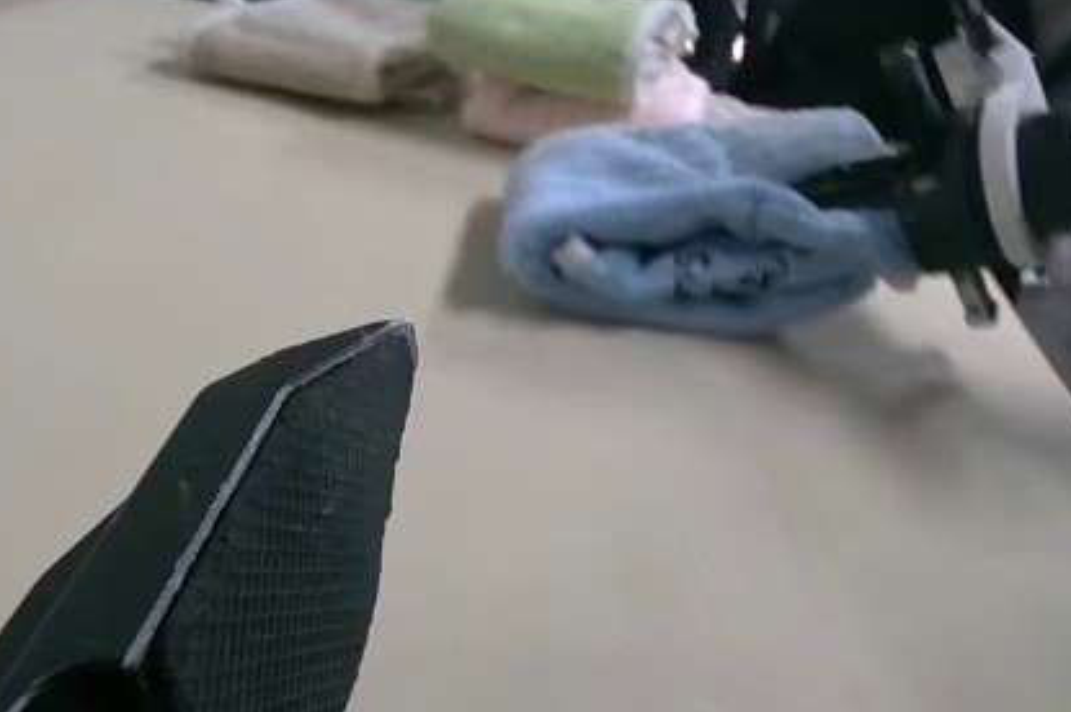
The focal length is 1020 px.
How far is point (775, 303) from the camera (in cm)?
39.7
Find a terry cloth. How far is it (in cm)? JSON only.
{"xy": [514, 114], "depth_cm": 55.8}
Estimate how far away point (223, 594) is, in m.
0.064
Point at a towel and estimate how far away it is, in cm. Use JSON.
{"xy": [669, 225], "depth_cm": 38.6}
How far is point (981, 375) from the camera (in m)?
0.408
